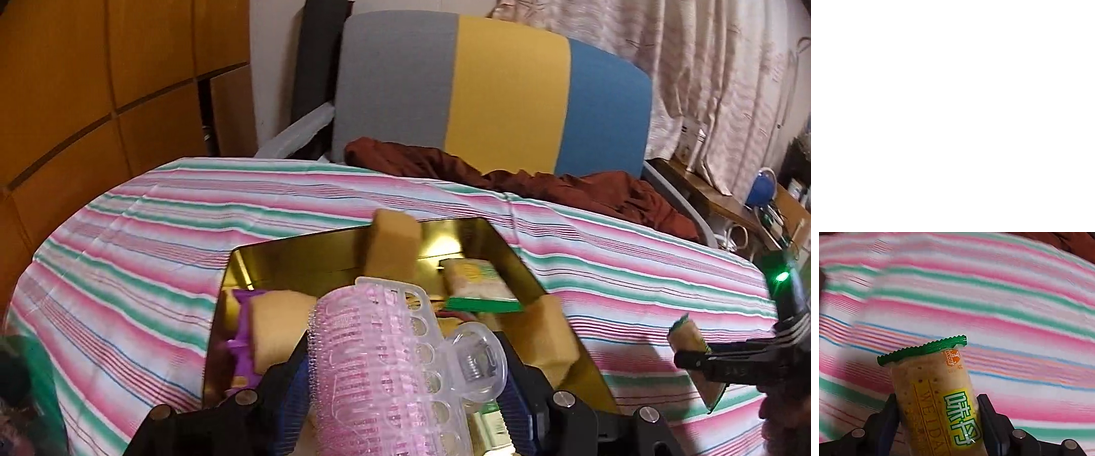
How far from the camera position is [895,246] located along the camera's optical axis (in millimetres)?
294

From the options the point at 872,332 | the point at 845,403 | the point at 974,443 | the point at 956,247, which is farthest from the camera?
the point at 956,247

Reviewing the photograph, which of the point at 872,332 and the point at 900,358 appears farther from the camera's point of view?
the point at 872,332

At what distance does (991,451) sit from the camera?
3.01 inches

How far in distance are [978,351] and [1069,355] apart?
118 millimetres

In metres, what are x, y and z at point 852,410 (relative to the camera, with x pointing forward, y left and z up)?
(0.159, 0.107, -0.069)

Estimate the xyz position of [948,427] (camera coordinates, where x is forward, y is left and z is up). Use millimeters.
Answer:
(92, 4, -45)

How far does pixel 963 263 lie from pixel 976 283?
0.162ft

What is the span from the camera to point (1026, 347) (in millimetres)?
200

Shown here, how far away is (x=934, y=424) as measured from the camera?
0.303 feet

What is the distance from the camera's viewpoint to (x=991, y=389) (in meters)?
0.18

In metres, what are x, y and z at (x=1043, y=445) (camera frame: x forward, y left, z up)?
(0.073, -0.044, -0.048)

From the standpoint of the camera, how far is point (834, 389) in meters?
0.17

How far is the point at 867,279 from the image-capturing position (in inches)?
9.89

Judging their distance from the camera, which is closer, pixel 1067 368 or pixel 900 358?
pixel 900 358

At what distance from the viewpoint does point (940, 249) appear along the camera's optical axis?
0.28 metres

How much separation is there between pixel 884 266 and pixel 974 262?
14.4cm

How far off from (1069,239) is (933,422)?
1.687ft

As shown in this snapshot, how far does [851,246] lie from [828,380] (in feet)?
0.99

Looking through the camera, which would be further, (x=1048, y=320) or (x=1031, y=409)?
(x=1048, y=320)

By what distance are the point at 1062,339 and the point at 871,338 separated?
23.4cm

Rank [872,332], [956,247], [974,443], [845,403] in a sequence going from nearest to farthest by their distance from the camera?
[974,443], [845,403], [872,332], [956,247]

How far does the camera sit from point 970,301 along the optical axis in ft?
0.75
